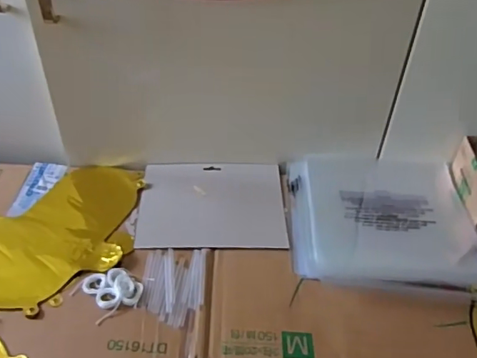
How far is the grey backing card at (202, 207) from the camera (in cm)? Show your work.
Opposite edges: (137, 210), (285, 211)
Real size: about 20.1 cm
Size in the image = sqrt((285 - 137)^2 + (211 - 210)^2) = 148 px
Focal length: about 520 px
Distance from the camera = focal length * real size / size in the image = 520 * 20.1 / 148 = 70.6 cm
